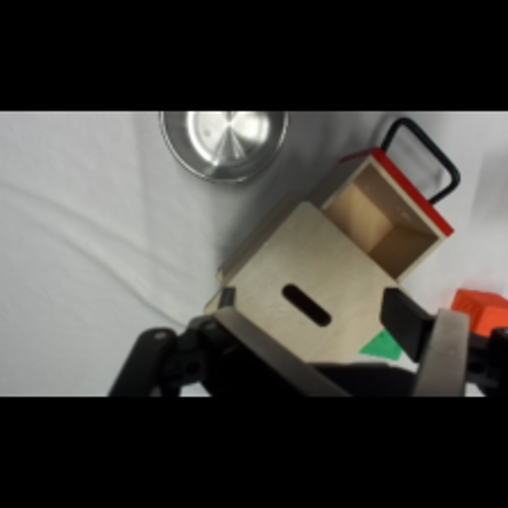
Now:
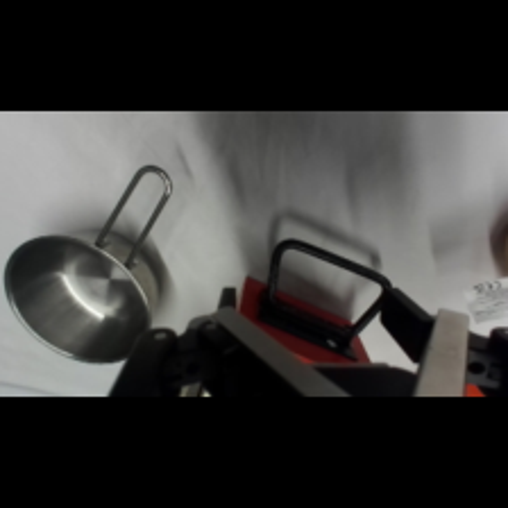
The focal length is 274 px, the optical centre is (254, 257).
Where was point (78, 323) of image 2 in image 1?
[187, 151]
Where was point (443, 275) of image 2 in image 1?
[477, 198]
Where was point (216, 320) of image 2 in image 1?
on the gripper
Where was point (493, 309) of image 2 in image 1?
out of view
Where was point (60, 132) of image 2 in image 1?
out of view
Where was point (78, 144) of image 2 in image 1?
out of view
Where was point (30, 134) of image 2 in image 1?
out of view
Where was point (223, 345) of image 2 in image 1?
on the gripper
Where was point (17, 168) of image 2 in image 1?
out of view
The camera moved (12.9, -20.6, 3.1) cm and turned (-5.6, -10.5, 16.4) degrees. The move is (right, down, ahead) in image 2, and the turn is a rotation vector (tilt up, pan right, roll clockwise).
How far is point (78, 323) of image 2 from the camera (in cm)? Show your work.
In image 1: (187, 151)
Lens distortion: small
Corrected for the turn = (187, 151) rotated by (5.6, 10.5, -16.4) degrees = (206, 141)
Disparity in y = 141 - 323 = -182 px
Pixels from centre = 141 - 257 = -116 px
Depth = (focal length * move down - pixels from centre * move ahead) / disparity = (274 * (-20.6) - (-116) * 3.1) / (-182) = (-5644.4 - (-359.6)) / (-182) = -5284.8 / (-182) = 29.0 cm
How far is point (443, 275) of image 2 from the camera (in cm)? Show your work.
In image 1: (477, 198)
Lens distortion: small
Corrected for the turn = (477, 198) rotated by (5.6, 10.5, -16.4) degrees = (550, 71)
Disparity in y = 71 - 275 = -204 px
Pixels from centre = 71 - 257 = -186 px
Depth = (focal length * move down - pixels from centre * move ahead) / disparity = (274 * (-20.6) - (-186) * 3.1) / (-204) = (-5644.4 - (-576.6)) / (-204) = -5067.8 / (-204) = 24.8 cm
